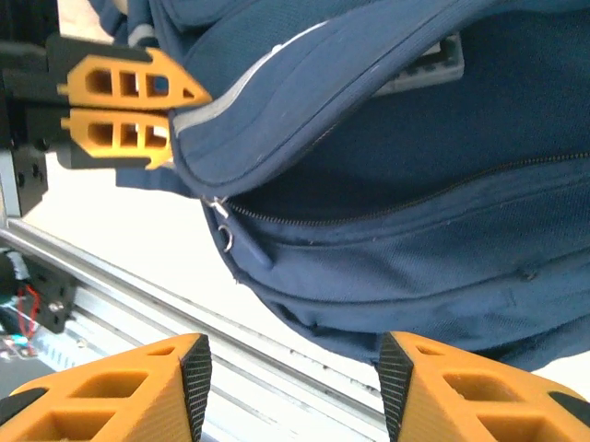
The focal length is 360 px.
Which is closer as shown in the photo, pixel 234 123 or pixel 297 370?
pixel 234 123

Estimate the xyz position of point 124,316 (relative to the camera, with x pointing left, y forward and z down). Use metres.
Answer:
(0.184, 0.383, 0.103)

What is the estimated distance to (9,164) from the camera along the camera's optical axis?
0.451 feet

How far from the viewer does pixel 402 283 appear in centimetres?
16.4

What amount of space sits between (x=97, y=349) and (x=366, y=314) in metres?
0.360

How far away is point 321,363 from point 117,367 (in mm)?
257

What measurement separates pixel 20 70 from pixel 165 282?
0.832 ft

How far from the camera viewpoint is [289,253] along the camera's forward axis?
0.176 meters

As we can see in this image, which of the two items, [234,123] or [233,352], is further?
[233,352]

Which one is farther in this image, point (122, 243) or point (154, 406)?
point (122, 243)

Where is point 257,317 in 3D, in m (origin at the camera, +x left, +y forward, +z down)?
(0.035, 0.324, 0.087)

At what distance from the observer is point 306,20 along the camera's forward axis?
0.209 meters

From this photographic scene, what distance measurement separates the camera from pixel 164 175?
1.125 ft

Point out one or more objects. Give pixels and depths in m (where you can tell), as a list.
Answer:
- backpack [415, 267]
- metal rail [120, 295]: 0.384 m

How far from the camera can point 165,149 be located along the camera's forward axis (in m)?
0.168

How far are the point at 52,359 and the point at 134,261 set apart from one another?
0.617 feet

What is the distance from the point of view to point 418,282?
0.162 meters

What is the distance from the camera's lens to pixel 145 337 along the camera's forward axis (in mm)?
373
